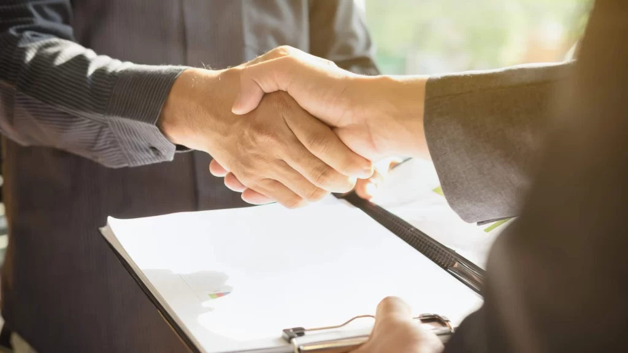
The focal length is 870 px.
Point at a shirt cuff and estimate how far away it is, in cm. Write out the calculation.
Location: (141, 112)
Opposite edges: (139, 165), (143, 66)
Apparent size = √((143 - 139)² + (165 - 66)²) = 99 px
Physical size ≈ 9.2 cm
Distance = focal length × physical size / apparent size = 870 × 9.2 / 99 = 80.8 cm
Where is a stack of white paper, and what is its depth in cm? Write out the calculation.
Location: (279, 270)
Opposite edges: (119, 251), (479, 298)
Apparent size = √((479 - 119)² + (298 - 251)²) = 363 px
Physical size ≈ 28.3 cm
Distance = focal length × physical size / apparent size = 870 × 28.3 / 363 = 67.8 cm
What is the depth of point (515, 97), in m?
0.607
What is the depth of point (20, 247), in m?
0.886
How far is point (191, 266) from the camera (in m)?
0.681
